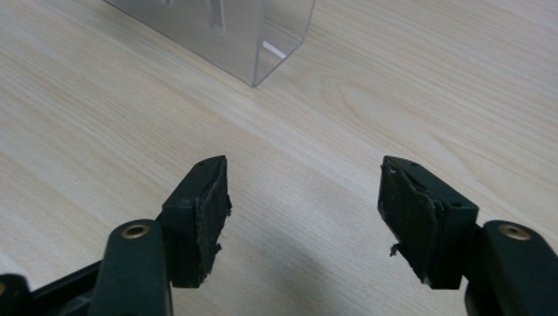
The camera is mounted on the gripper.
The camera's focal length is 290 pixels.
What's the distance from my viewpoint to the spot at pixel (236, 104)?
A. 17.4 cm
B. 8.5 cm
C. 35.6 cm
A
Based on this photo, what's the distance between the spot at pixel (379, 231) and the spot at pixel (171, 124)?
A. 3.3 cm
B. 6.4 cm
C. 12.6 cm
C
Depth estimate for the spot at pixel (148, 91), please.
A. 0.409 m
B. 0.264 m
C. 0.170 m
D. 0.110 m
C
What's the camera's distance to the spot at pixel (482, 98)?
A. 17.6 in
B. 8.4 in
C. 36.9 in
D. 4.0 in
B
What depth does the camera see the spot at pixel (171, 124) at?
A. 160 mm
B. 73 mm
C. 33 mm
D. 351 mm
A
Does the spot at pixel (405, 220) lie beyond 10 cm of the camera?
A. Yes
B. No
B
